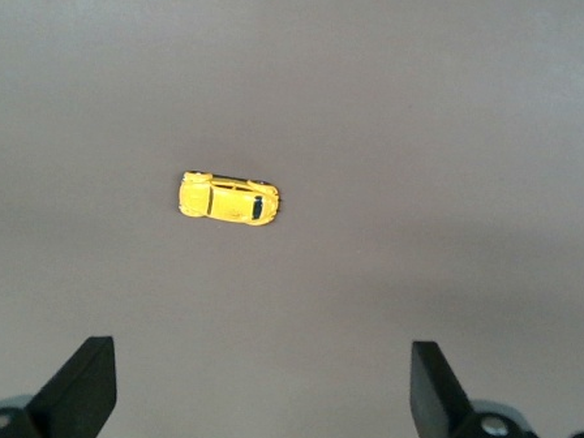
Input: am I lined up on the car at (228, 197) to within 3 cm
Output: No.
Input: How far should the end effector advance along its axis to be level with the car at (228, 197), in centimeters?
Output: 35.8 cm.
